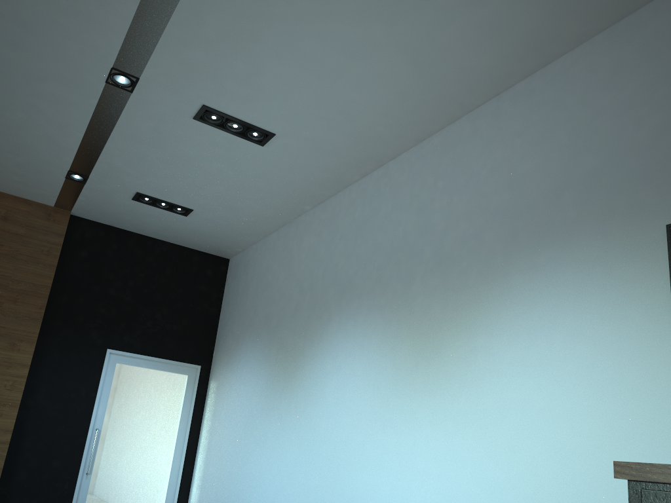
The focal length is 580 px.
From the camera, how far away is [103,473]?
22.4 ft

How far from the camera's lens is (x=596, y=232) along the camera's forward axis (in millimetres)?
3116

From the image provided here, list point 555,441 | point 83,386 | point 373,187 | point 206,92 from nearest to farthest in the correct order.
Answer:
point 555,441 < point 206,92 < point 373,187 < point 83,386

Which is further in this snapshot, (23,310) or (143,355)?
(143,355)

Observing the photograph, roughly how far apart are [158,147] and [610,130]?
3829 mm

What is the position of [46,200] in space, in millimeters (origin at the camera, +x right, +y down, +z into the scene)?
(-3414, -918, 6866)

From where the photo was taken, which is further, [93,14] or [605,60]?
[93,14]

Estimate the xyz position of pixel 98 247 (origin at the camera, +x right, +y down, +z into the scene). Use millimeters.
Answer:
(-2979, -391, 7301)

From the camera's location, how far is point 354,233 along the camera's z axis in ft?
17.6

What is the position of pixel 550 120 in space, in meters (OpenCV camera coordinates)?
(1.34, -0.98, 3.61)

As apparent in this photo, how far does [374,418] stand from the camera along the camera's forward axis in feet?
14.4

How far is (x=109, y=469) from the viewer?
6872mm

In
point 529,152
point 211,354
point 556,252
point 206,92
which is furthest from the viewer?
point 211,354

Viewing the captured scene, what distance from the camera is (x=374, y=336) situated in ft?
15.3

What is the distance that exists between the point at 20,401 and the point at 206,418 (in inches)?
84.1

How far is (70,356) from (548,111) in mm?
5865

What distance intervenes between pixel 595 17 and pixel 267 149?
2.80 metres

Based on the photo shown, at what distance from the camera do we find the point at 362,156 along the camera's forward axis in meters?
5.11

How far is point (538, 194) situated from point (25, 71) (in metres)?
3.86

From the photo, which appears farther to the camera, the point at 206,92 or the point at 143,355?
the point at 143,355

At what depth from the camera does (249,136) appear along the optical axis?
499cm

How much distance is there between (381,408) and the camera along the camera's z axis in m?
4.34

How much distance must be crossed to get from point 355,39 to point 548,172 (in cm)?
147
